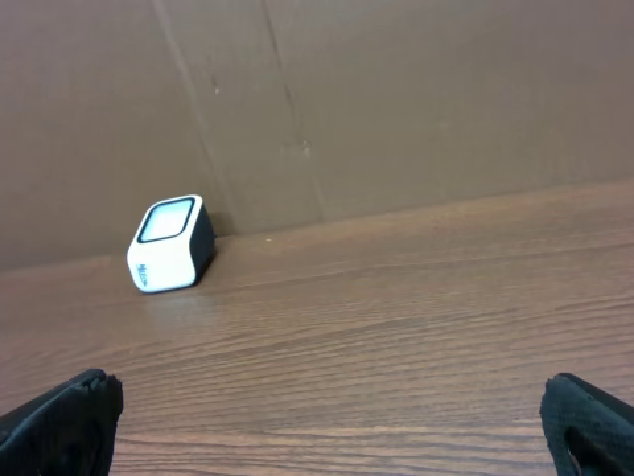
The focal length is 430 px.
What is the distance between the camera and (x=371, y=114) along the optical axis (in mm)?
572

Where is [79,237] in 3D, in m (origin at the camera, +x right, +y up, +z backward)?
(-0.424, 0.001, -0.789)

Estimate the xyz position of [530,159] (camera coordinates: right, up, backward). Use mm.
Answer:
(285, 105, -554)

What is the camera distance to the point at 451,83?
53.2 cm

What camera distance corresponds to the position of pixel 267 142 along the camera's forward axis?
623 millimetres

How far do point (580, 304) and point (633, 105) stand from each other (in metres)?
0.306

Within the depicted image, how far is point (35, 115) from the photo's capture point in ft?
2.261

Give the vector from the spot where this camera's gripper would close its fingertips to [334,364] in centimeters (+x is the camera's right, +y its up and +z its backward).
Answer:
(1.1, -7.6, -27.9)

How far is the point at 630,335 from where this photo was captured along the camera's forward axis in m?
0.313

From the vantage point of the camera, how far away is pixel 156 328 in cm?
50.6

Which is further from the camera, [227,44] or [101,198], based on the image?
[101,198]

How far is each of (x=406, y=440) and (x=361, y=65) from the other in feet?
1.451

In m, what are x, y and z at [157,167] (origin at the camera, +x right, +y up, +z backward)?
(-0.248, 0.111, -0.683)

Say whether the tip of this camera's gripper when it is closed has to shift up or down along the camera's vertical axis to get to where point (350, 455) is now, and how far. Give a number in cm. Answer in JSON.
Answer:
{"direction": "down", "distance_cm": 11.3}

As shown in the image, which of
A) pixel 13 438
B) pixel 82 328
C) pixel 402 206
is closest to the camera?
pixel 13 438

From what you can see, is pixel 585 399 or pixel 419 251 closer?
pixel 585 399

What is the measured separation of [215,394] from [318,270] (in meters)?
0.200

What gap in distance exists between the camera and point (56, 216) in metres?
0.778

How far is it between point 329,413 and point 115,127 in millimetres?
554

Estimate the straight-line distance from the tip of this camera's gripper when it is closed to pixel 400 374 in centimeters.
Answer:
26.6

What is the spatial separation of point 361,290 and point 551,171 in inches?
12.46

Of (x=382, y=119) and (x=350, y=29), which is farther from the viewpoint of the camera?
(x=382, y=119)

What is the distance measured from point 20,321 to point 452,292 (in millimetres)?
588

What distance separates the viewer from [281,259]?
58.2cm

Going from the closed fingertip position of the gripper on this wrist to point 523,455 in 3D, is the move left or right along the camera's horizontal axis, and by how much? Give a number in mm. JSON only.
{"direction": "right", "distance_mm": 122}

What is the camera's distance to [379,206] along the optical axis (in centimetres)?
63.3

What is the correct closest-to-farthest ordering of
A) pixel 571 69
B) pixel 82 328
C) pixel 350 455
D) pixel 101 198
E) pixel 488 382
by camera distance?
1. pixel 350 455
2. pixel 488 382
3. pixel 571 69
4. pixel 82 328
5. pixel 101 198
